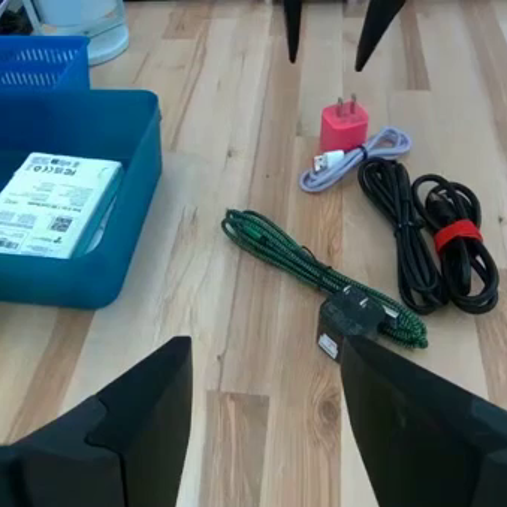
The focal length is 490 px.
The end effector reaches the red plug with its fingertips after moving 9.0 cm to the right, 4.3 cm up and 33.6 cm forward.
Relative to the jaws, the side-to-side position of the small black power adapter is 6.3 cm to the right.
Looking through the camera, the small black power adapter is about 28.8 cm away.
